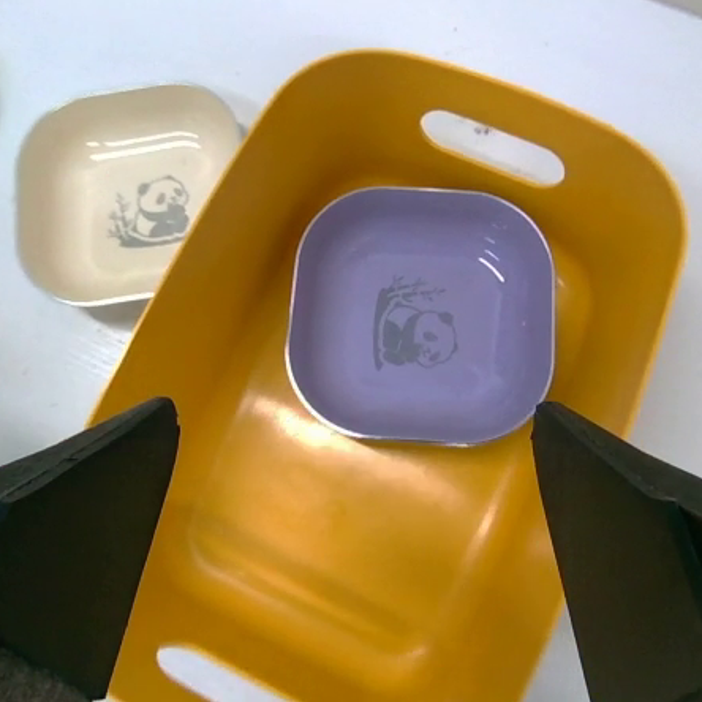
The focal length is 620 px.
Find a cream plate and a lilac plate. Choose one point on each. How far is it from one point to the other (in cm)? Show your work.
Cream plate: pixel (120, 168), depth ≈ 41.9 cm
Lilac plate: pixel (422, 326), depth ≈ 37.0 cm
Difference in the image plane ≈ 22.8 cm
Depth difference = 41.9 - 37.0 = 4.9 cm
Total distance = √(difference in the image plane² + depth difference²) = √(22.8² + 4.9²) = 23.3 cm
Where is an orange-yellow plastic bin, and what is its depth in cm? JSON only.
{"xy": [373, 579], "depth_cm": 35.2}
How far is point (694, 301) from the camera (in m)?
0.38
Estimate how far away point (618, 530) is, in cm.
9.6
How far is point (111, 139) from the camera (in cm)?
41.8
